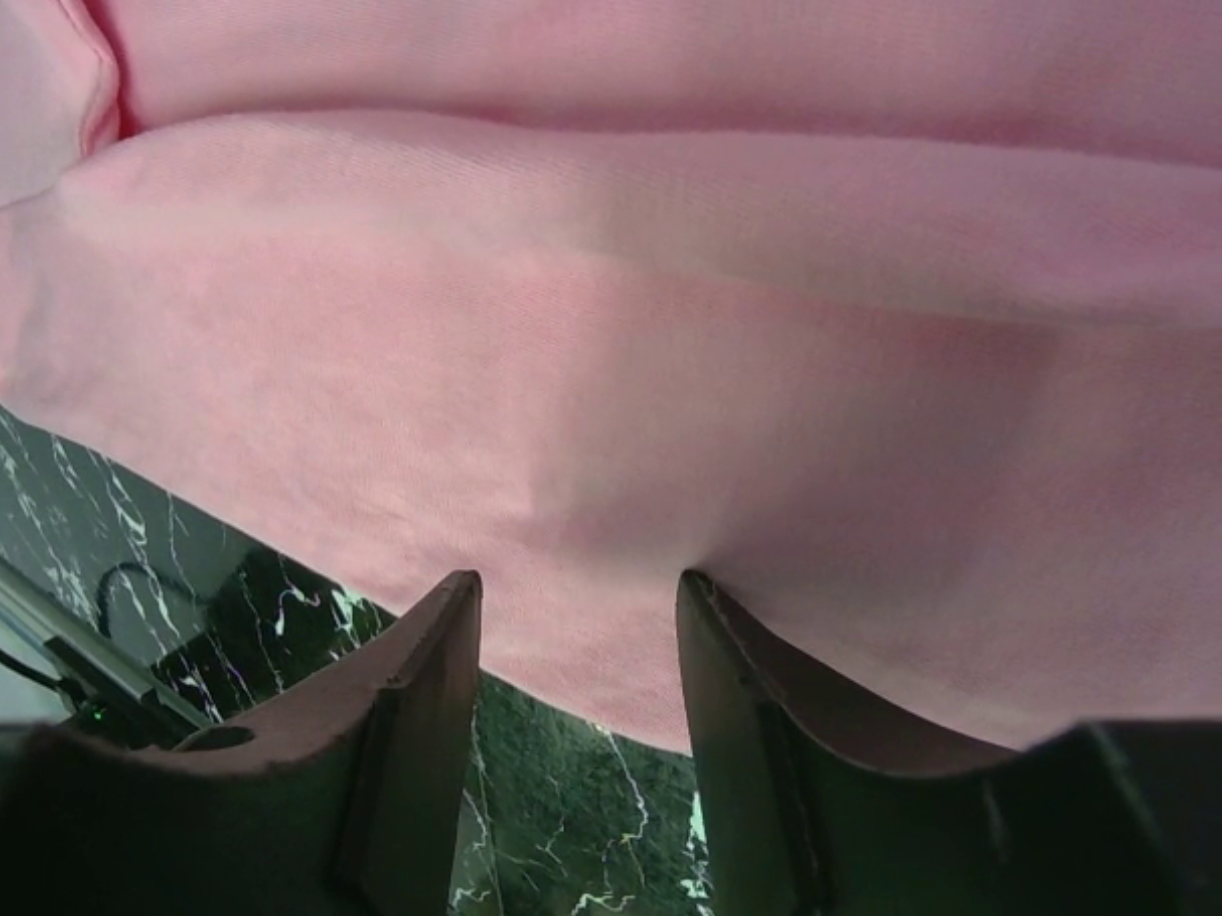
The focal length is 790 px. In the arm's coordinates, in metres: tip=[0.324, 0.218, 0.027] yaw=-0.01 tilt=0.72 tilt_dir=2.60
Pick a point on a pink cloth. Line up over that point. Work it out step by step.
Pink cloth: at (816, 300)
Spot straight below the gripper: (621, 551)
Error right in the picture ≈ 0.033 m
Error up in the picture ≈ 0.058 m
Picture right, in the arm's axes = (cos(yaw), sin(yaw)) = (cos(-0.01), sin(-0.01)) = (1.000, -0.010)
Picture up, in the arm's axes = (-sin(yaw), cos(yaw)) = (0.010, 1.000)
Move = error right × picture right + error up × picture up = 0.033 × (1.000, -0.010) + 0.058 × (0.010, 1.000) = (0.034, 0.058) m
Goal = tip + move = (0.324, 0.218) + (0.034, 0.058) = (0.358, 0.276) m
Length of the move = √(0.034² + 0.058²) = 0.067 m
Lined up before moving (within 0.02 m)? 0.067 ≥ 0.02, so no
